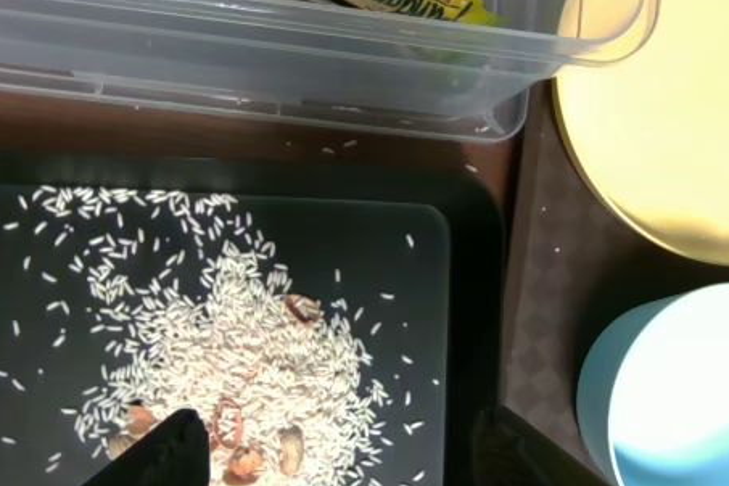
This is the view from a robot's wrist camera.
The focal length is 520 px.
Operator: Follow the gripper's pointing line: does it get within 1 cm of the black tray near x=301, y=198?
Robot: no
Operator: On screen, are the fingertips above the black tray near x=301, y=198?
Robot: no
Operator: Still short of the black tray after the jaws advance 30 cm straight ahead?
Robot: no
